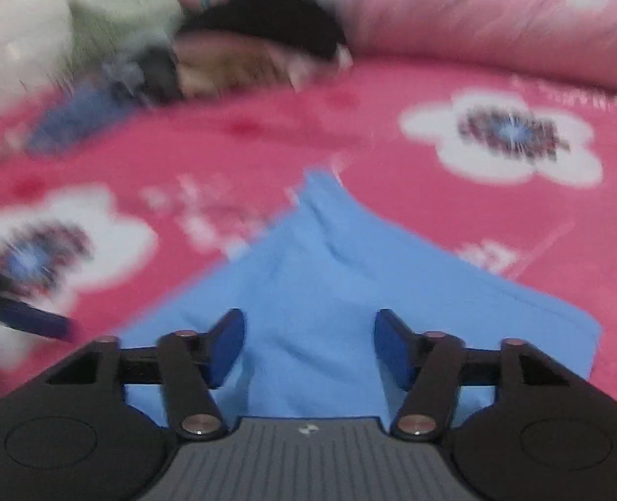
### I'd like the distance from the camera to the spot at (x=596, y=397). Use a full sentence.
The spot at (x=596, y=397) has a depth from the camera of 5.4 cm.

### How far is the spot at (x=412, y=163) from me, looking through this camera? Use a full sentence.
The distance between the lens and the spot at (x=412, y=163) is 32.5 cm.

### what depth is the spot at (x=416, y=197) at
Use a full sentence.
The spot at (x=416, y=197) has a depth from the camera of 29.0 cm.

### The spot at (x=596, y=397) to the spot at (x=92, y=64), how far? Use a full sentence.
The distance from the spot at (x=596, y=397) to the spot at (x=92, y=64) is 123.5 cm.

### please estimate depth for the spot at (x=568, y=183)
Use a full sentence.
The range from the camera to the spot at (x=568, y=183) is 27.4 cm.

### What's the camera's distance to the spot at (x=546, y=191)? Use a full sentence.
The spot at (x=546, y=191) appears at a camera distance of 27.1 cm.

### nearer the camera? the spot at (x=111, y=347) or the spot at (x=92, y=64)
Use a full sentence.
Between the spot at (x=111, y=347) and the spot at (x=92, y=64), the one more in the foreground is the spot at (x=111, y=347).

